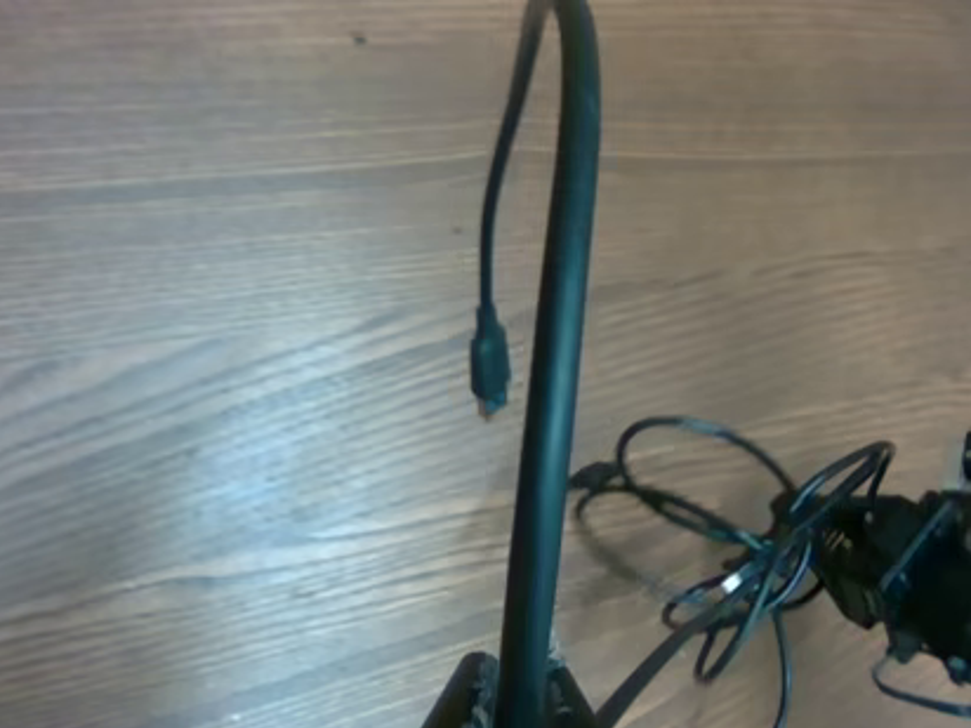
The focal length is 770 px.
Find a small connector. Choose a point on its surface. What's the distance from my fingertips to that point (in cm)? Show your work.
Where the fingertips would meet: at (518, 695), depth ≈ 9.5 cm
Small connector: at (489, 342), depth ≈ 49.8 cm
Ahead = object depth - fingertip depth = 49.8 - 9.5 = 40.3 cm
Right of the fingertips ≈ -2.3 cm
Down from the fingertips ≈ -8.7 cm
Total distance = √(ahead² + right² + down²) = √(40.3² + (-2.3)² + (-8.7)²) = 41.3 cm
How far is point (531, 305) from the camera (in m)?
0.516
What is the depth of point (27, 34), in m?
0.411
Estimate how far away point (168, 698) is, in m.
0.392
